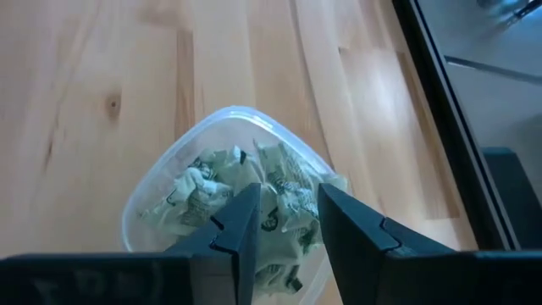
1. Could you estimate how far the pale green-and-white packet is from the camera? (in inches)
4.6
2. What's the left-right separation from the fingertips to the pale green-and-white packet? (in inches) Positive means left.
1.2
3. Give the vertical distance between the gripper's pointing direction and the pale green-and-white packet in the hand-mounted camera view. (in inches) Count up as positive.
0.3
